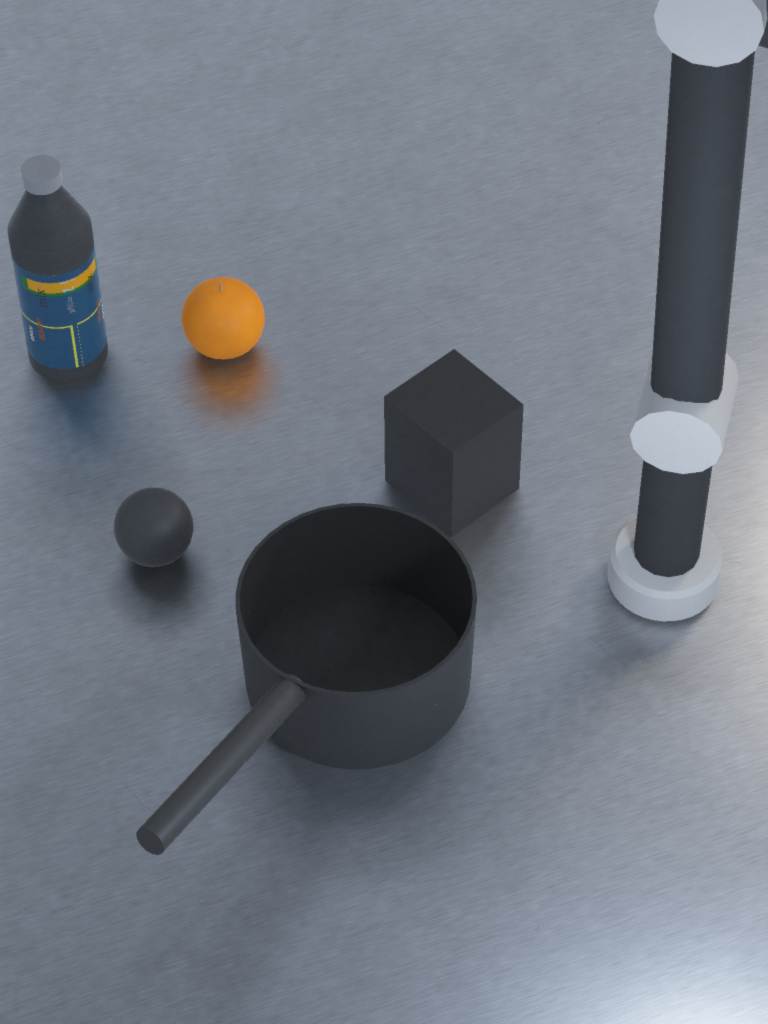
1. Estimate the camera's range to the box seen at (452, 442). Tell me briefly.
The box seen at (452, 442) sits about 1.90 m away.
2. Guess how far the bottle seen at (56, 276) is from the lens. Tell me briefly.
Close to 1.98 m.
3. The pot seen at (345, 634) — depth? Tell me briefly.
The pot seen at (345, 634) sits about 1.91 m away.
4. In this picture, how far from the camera is the ball seen at (153, 527)? Tell me briefly.
About 1.91 m.
